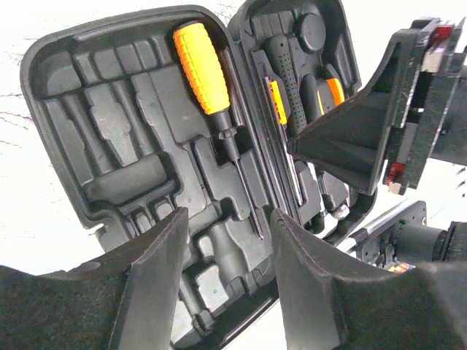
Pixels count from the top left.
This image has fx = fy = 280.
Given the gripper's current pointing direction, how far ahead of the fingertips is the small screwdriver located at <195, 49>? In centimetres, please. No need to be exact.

about 11 centimetres

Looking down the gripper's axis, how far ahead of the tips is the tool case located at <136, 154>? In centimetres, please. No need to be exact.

about 5 centimetres

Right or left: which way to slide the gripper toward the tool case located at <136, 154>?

left

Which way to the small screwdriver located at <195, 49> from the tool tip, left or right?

left

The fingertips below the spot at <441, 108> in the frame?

yes

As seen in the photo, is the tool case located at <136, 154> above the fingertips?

yes

